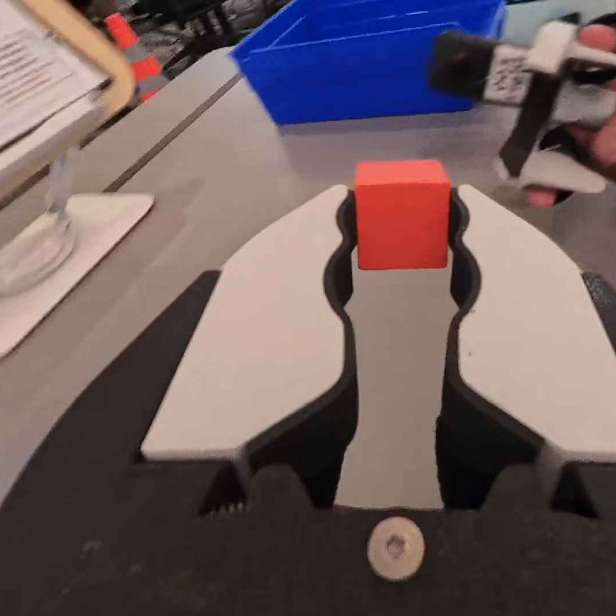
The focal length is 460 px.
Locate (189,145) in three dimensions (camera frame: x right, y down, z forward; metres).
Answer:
(-0.153, -0.229, 0.645)

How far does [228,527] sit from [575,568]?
3.7 centimetres

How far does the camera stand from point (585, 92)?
0.234m

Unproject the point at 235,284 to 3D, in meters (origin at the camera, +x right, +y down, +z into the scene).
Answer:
(-0.013, -0.006, 0.096)

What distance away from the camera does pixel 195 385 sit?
0.260 ft

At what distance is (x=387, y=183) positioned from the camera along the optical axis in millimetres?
114

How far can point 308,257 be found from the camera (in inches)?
3.91

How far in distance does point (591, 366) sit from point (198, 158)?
0.607 m

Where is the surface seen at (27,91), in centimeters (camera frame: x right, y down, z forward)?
(-24.1, -20.0, 44.5)

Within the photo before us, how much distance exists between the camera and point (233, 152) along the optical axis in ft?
1.933

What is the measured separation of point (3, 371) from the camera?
0.464 meters

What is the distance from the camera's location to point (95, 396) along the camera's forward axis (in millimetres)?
81

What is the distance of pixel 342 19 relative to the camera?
2.042 ft

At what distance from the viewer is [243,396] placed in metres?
0.076
